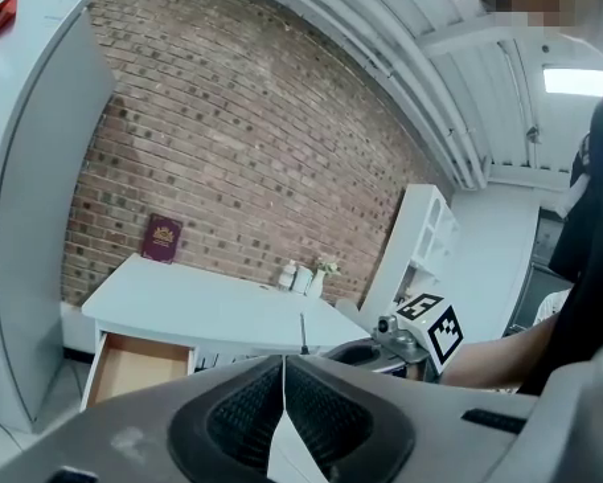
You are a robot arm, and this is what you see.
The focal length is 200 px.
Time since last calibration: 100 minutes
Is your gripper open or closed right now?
My gripper looks closed, with its fingertips together.
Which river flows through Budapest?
The Danube
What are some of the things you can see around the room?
White desk, open drawer, dark red booklet, small vase, white shelves
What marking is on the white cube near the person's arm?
Black-and-white square marker patterns
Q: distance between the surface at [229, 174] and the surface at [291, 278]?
around 70.1 cm
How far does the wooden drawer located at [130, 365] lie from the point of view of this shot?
around 43.5 cm
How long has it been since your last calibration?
It has been 100 minutes since my last calibration.
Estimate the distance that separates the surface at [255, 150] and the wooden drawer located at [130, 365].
around 112.2 cm
